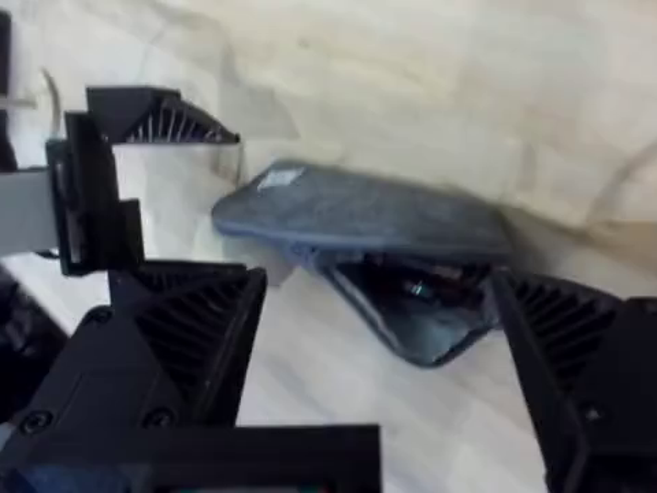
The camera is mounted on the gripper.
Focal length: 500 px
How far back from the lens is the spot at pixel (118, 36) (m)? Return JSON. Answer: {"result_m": 0.567}
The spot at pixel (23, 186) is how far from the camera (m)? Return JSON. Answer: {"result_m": 0.359}
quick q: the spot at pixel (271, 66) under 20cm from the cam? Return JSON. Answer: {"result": false}
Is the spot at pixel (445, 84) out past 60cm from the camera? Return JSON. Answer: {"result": false}
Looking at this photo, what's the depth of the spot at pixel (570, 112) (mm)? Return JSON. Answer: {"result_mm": 281}
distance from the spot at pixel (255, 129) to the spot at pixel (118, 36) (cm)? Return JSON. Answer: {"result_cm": 23.5}
